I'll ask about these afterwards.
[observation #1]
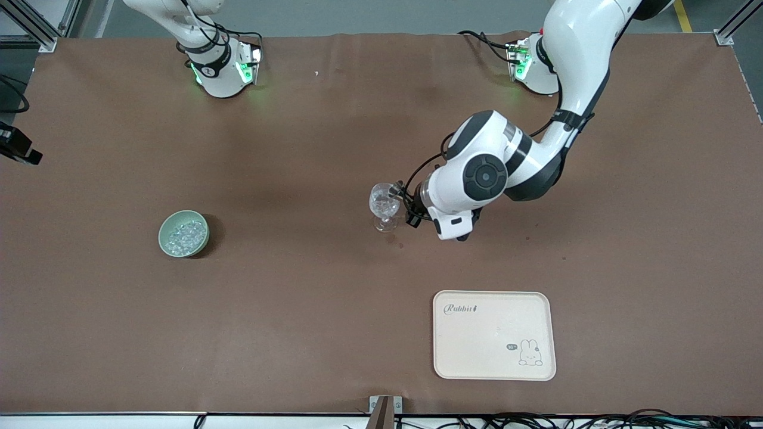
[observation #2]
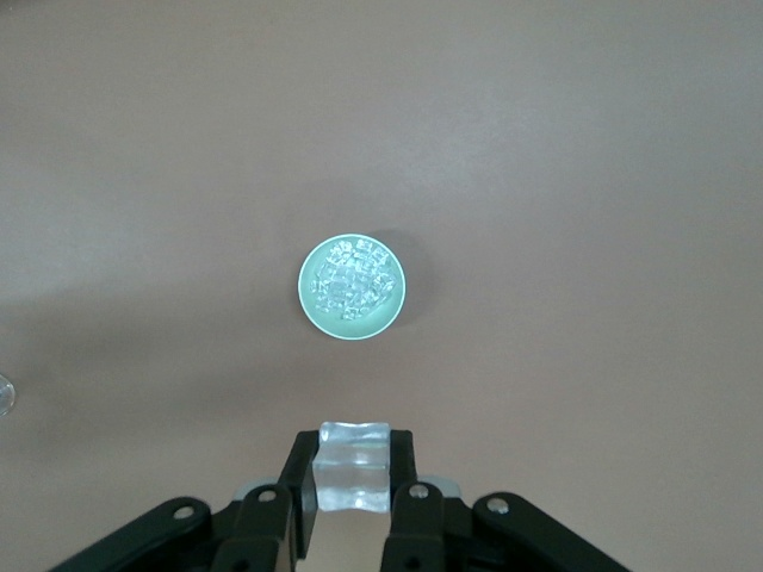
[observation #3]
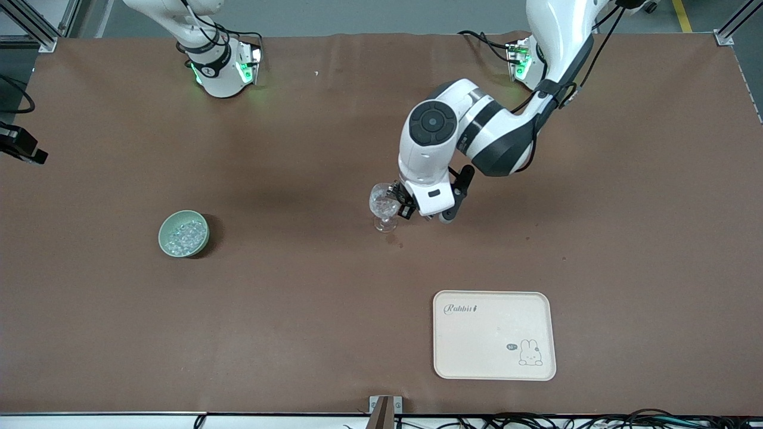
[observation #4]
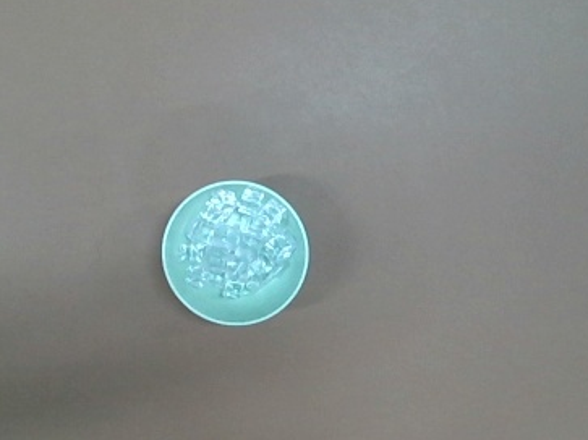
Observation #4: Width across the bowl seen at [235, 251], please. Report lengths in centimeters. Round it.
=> Just about 14 cm.
